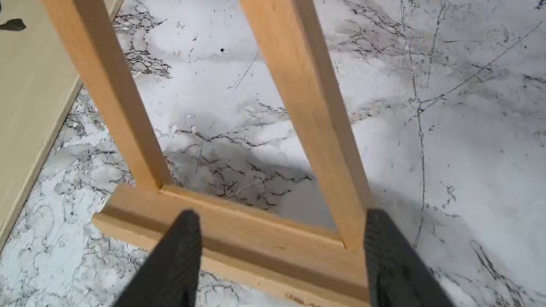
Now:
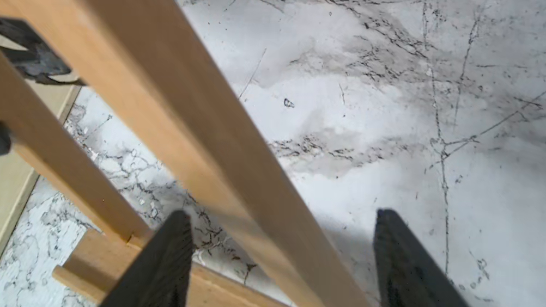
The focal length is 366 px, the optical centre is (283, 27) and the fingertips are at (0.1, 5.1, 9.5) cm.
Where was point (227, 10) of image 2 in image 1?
out of view
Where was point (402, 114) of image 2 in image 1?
[386, 80]
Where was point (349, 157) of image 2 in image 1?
[344, 116]
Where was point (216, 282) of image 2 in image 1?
[243, 211]
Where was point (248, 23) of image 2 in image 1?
[251, 11]
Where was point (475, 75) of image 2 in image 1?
[443, 48]
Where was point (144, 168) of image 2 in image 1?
[159, 137]
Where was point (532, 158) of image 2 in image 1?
[486, 109]
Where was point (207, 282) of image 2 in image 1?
[235, 212]
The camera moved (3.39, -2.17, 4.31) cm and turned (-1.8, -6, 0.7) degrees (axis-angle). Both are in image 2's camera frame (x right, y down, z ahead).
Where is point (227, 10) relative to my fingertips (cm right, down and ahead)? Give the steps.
Match in image 1: out of view, so can't triangulate
Estimated depth ≈ 31.0 cm
Right of the camera = (x - centre x) · depth / focal length = (227 - 283) · 31.0 / 366 = -4.7 cm
Down from the camera = (y - centre y) · depth / focal length = (10 - 27) · 31.0 / 366 = -1.4 cm
From the fingertips = (right, down, depth) - fingertips = (-4.7, -1.4, 31.0) - (0.1, 5.1, 9.5) = (-4.8, -6.5, 21.5) cm
Would closing now pinch that exact spot? no
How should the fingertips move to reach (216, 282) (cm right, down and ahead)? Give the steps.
Match in image 1: (243, 211)
Lens distortion: small
With the camera's turn undone = (243, 211) rotated by (1.8, 6, -0.7) degrees = (284, 196)
Parallax in y = 196 - 282 = -86 px
Pixels from centre = 196 - 27 = 169 px
Depth = (focal length · move down - pixels from centre · move ahead) / parallax = (366 · (-2.17) - 169 · 4.31) / (-86) = (-794.22 - 728.39) / (-86) = -1522.61 / (-86) = 17.7 cm
Right of the camera ≈ -3.2 cm
Down from the camera ≈ 11.5 cm
From the fingertips = (right, down, depth) - fingertips = (-3.2, 11.5, 17.7) - (0.1, 5.1, 9.5) = (-3.3, 6.4, 8.2) cm
Would closing now pinch that exact spot? no
